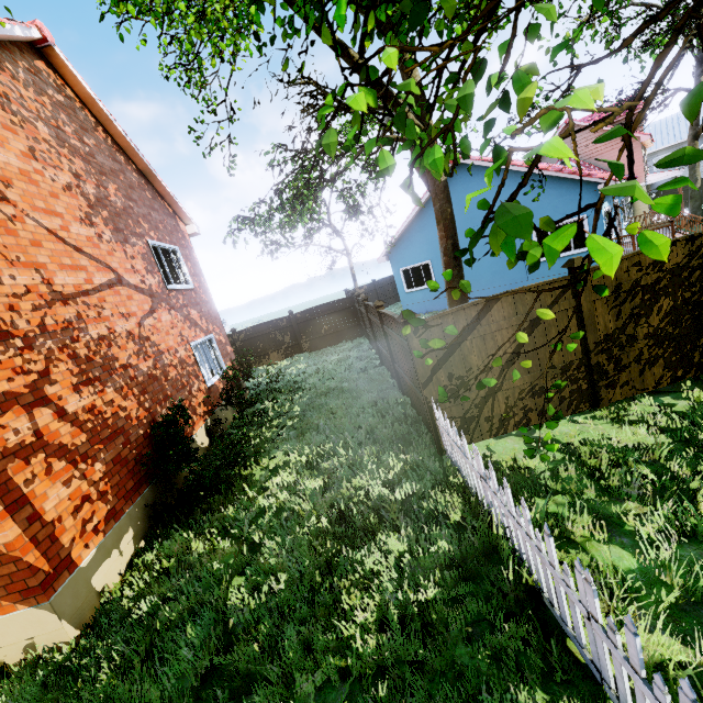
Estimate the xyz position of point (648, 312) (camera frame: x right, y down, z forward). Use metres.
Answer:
(4.90, -0.64, 5.80)

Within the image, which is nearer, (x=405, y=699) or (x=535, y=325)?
(x=405, y=699)

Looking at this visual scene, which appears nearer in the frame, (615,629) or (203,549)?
(615,629)

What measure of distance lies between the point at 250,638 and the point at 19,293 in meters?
5.58

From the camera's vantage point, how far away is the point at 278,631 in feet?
11.7

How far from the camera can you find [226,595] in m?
4.40

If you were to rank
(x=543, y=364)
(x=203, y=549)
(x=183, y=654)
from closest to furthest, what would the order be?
(x=183, y=654) < (x=203, y=549) < (x=543, y=364)

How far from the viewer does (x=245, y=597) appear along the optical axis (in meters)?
4.20

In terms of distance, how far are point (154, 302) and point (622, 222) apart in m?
22.1

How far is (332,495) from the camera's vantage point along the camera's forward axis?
18.3 feet

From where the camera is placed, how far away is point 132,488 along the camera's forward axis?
242 inches

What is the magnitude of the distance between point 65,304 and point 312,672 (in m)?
6.43

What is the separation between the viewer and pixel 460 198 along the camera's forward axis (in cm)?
1656

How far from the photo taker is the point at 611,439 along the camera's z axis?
17.0 feet

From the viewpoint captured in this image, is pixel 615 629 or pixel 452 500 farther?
pixel 452 500

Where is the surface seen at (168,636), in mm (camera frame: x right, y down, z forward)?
(-2138, 3332, 4109)

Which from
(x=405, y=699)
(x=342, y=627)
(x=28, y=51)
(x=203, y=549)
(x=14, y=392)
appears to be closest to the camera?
(x=405, y=699)

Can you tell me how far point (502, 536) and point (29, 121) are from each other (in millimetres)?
10189

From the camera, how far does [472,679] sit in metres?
2.78

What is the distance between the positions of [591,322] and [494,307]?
162cm

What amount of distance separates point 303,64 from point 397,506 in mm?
5204

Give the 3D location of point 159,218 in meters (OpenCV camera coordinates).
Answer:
(-5.90, -4.11, 10.83)

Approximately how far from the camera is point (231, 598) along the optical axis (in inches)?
175
